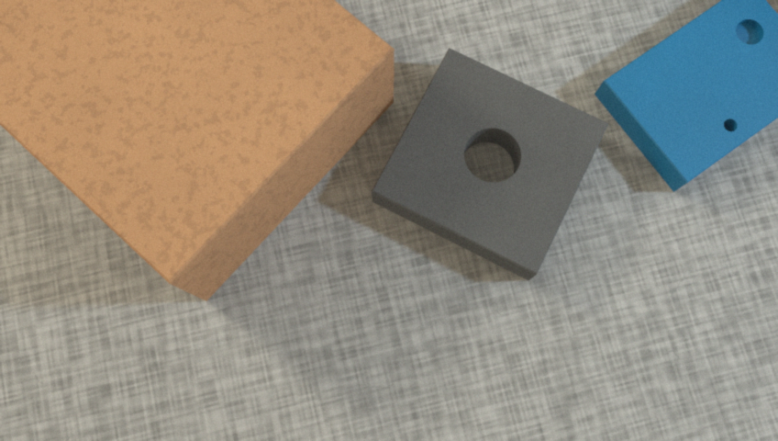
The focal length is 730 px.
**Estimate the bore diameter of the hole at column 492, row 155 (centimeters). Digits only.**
2

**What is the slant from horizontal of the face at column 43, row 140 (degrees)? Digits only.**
0

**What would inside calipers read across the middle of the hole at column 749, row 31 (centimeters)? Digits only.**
1

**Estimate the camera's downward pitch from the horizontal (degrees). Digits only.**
77

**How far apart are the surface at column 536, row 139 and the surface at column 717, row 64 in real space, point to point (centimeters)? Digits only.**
8

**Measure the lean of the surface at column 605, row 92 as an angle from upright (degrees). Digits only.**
1

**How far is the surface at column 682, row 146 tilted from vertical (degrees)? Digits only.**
90

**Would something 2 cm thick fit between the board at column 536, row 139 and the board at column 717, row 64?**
no

